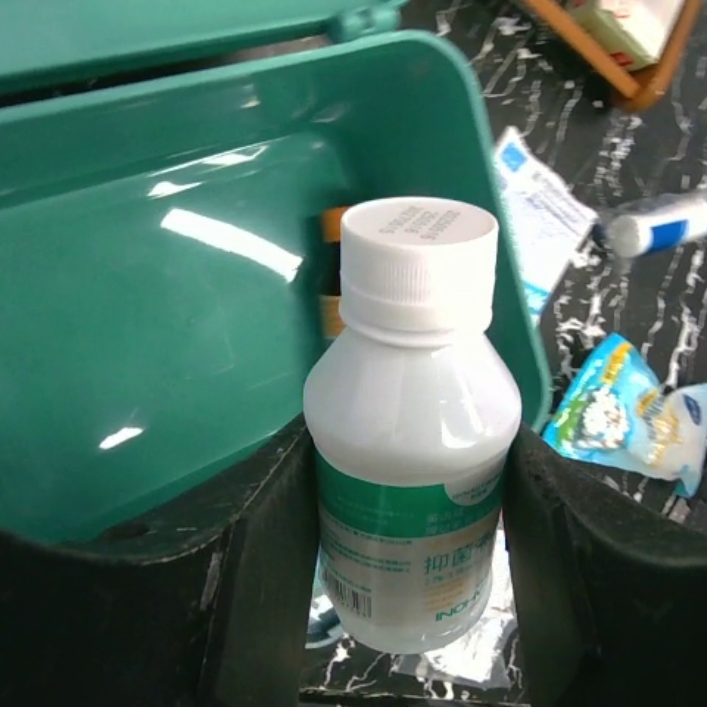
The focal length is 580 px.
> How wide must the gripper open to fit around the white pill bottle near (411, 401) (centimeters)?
I'd say 4.3 cm.
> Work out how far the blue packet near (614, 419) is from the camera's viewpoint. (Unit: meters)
Estimated at 0.399 m.
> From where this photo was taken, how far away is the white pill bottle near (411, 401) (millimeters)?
It's roughly 106 mm from the lens.
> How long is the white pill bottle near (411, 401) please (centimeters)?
Probably 10.1 cm.
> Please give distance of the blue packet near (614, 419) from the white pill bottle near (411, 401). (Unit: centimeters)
My estimate is 32.5 cm.
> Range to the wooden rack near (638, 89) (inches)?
The depth is 14.1 in.
